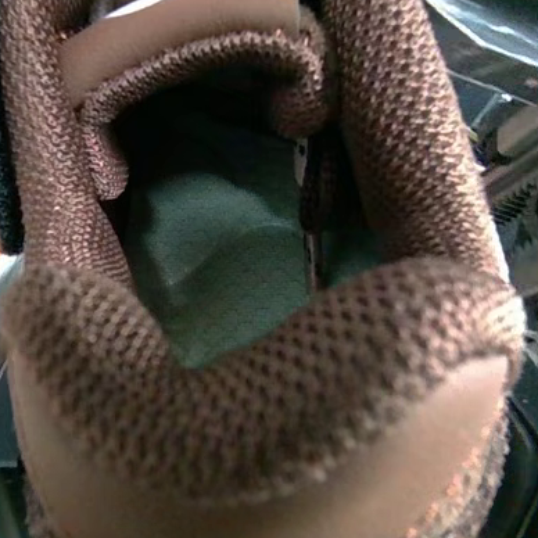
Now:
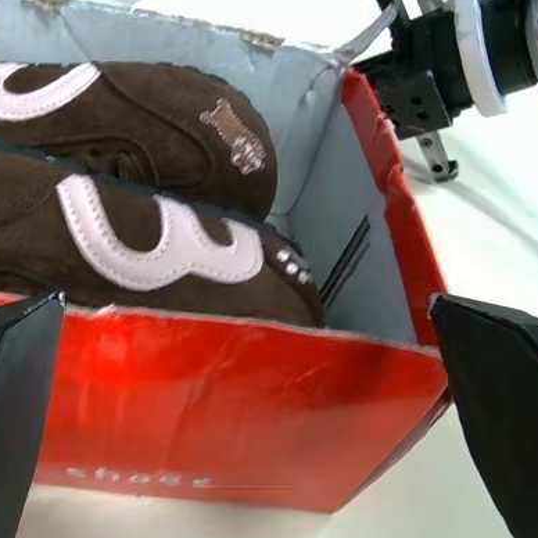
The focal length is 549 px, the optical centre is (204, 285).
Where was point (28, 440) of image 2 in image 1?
on the gripper
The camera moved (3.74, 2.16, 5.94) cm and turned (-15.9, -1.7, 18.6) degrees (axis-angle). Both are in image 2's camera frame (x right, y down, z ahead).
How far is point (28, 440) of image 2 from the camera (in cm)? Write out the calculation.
In image 1: it moves with the camera, so can't triangulate
Depth ≈ 8.2 cm
